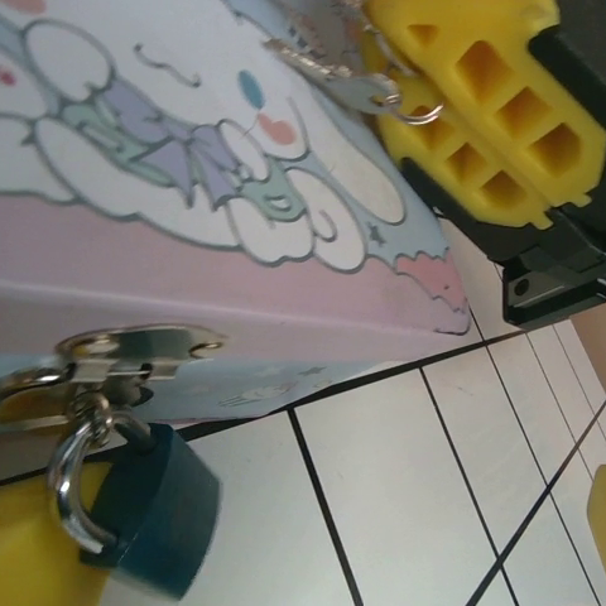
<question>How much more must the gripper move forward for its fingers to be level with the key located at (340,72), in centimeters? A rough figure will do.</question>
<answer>5</answer>
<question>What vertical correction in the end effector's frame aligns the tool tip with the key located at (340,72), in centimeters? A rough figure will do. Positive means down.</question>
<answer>-7</answer>
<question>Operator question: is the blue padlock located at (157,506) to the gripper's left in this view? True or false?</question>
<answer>True.</answer>
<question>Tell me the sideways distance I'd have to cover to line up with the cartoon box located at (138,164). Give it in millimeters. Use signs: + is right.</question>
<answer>-28</answer>
